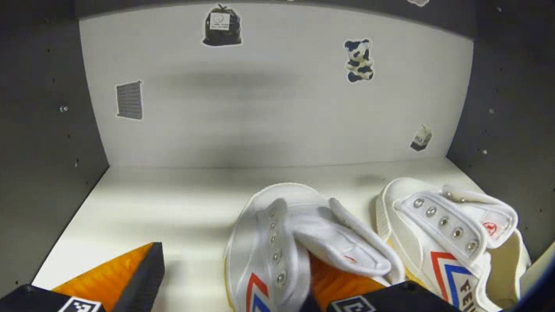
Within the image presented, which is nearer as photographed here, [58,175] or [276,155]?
[58,175]

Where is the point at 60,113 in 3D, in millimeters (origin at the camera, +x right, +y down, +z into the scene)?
(-192, -41, 157)

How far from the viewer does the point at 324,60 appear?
0.240 m

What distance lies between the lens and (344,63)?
246 millimetres

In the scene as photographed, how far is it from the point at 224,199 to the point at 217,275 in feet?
0.328

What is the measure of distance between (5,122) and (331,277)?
0.226 meters

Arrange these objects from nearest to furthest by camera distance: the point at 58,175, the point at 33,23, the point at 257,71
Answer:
1. the point at 33,23
2. the point at 58,175
3. the point at 257,71

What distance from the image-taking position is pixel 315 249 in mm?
128

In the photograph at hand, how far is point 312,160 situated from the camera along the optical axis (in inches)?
12.79

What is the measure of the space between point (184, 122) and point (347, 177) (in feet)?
0.704

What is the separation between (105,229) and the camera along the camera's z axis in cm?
18.2

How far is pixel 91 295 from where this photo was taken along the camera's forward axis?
6.7 centimetres

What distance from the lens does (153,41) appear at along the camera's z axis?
193 millimetres

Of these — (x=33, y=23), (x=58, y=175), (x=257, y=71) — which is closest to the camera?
(x=33, y=23)

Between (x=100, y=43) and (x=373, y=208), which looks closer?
(x=100, y=43)

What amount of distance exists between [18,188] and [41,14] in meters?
0.164

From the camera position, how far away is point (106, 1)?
0.496 ft

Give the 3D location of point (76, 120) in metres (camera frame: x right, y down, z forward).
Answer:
(-0.199, -0.038, 0.188)

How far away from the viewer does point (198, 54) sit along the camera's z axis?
0.212 metres

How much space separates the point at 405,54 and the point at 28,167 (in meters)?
0.398

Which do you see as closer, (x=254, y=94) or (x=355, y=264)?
(x=355, y=264)

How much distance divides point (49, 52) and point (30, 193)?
0.139 meters

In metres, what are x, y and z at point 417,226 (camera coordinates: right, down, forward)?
(0.119, 0.067, 0.175)
